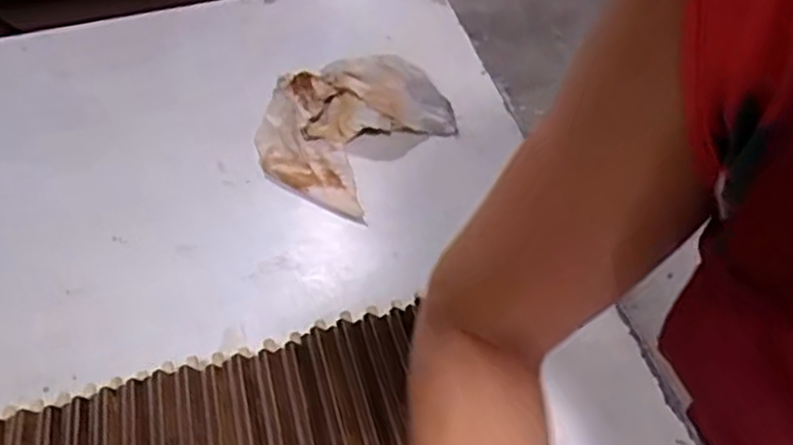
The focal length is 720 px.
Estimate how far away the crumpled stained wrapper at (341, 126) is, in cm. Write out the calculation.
Opposite edges: (284, 188), (417, 65)
Physical size ≈ 17.5 cm
Apparent size = √((417 - 284)² + (188 - 65)²) = 181 px
Distance = focal length · physical size / apparent size = 720 · 17.5 / 181 = 69.6 cm
